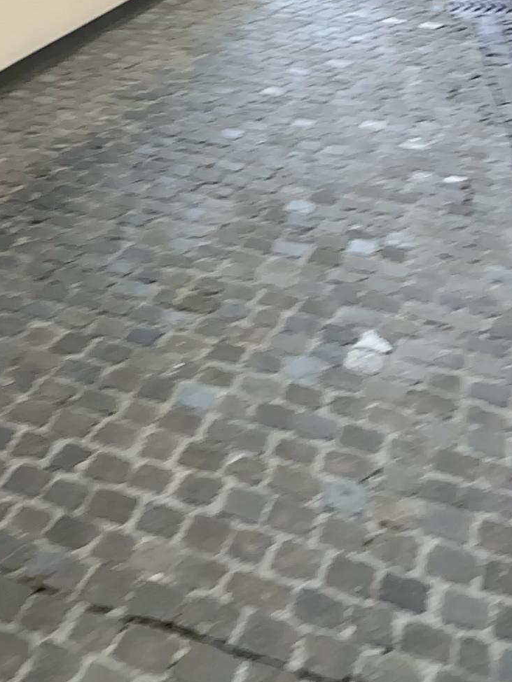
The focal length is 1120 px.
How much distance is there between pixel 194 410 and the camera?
2.59 meters

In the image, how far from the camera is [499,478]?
246 cm

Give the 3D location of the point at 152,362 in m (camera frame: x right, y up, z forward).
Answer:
(-0.25, -0.05, 2.75)

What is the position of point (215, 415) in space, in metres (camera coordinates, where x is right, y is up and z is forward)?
(-0.09, -0.17, 2.58)

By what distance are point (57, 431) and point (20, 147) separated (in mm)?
1654

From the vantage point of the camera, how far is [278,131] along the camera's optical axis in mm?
4118

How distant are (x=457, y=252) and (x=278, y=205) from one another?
0.58m

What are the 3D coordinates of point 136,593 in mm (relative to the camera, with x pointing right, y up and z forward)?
(-218, -454, 2083)

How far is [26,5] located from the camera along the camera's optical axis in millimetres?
4404

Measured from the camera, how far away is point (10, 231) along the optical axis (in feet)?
10.8

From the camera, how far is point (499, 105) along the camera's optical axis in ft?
14.9

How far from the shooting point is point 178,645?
1982 millimetres

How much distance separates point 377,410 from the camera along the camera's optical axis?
8.66 ft

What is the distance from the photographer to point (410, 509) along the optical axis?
7.70 ft
